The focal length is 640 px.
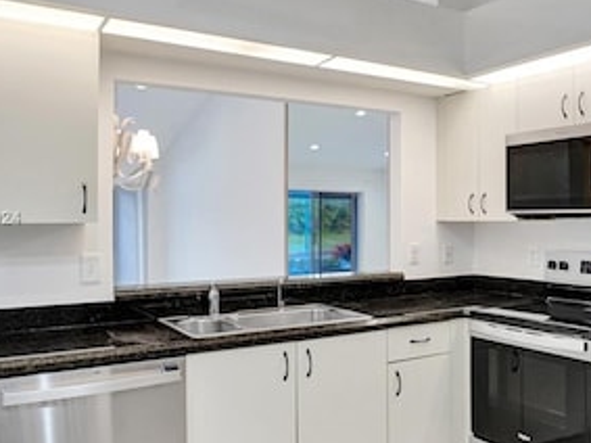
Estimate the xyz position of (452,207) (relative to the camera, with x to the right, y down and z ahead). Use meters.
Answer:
(0.95, -0.08, 3.73)

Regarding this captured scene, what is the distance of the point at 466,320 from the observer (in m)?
3.19

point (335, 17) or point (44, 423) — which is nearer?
point (44, 423)

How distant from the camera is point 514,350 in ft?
9.39

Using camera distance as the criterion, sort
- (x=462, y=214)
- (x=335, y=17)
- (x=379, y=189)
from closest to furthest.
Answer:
(x=335, y=17), (x=462, y=214), (x=379, y=189)

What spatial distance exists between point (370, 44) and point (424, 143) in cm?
99

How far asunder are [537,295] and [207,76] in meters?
2.14

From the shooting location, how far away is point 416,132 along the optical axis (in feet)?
12.5

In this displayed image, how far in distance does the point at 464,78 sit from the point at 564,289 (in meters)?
1.26

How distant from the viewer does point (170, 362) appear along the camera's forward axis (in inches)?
101

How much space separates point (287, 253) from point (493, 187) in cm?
123

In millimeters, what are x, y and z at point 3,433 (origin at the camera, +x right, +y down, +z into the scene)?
(-928, 696, 2337)

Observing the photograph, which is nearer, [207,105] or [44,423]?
[44,423]

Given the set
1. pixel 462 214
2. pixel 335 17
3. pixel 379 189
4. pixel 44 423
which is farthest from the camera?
pixel 379 189

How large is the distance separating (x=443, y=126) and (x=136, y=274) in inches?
125

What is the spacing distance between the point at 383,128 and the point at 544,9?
2.14 metres

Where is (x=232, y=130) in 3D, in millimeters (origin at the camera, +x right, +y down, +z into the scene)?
(-446, -708, 5168)

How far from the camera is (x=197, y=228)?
18.2 ft

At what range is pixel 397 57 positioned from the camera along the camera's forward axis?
309 cm

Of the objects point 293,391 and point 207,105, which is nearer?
point 293,391

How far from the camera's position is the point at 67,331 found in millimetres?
2943

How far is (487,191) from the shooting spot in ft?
11.3

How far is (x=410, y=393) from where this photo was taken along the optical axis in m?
3.07
